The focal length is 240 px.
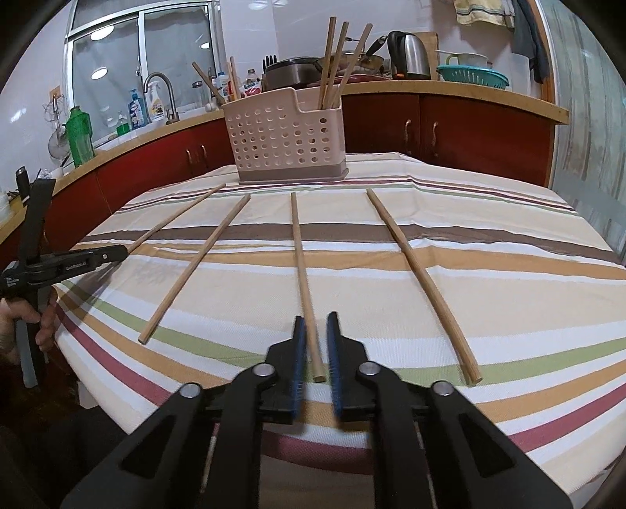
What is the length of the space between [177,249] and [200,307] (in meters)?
0.112

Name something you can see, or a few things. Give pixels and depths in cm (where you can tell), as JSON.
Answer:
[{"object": "holder", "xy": [285, 136], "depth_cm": 30.7}, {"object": "teal colander", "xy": [473, 75]}, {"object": "sink tap", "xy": [173, 103], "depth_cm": 91.1}, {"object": "kettle", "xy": [411, 54]}]

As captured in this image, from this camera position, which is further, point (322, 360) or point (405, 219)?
point (405, 219)

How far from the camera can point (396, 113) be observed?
56.1cm

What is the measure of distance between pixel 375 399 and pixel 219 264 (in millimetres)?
169

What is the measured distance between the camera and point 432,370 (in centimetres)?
9.8

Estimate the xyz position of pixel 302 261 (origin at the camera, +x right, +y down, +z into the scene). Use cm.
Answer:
(-1.0, -0.2, 18.1)

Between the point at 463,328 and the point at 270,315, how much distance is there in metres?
0.115

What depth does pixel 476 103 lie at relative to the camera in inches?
15.15

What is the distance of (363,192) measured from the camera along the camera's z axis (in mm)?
278

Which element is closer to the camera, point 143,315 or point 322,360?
point 322,360

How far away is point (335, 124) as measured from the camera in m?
0.286

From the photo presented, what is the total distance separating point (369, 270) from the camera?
0.164 meters

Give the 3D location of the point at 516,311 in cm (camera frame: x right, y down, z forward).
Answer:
(13.0, 3.0, 11.1)

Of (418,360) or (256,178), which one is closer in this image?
(418,360)

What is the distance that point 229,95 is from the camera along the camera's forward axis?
42.89 inches

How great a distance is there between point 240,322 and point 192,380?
0.048m

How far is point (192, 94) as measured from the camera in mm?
1132
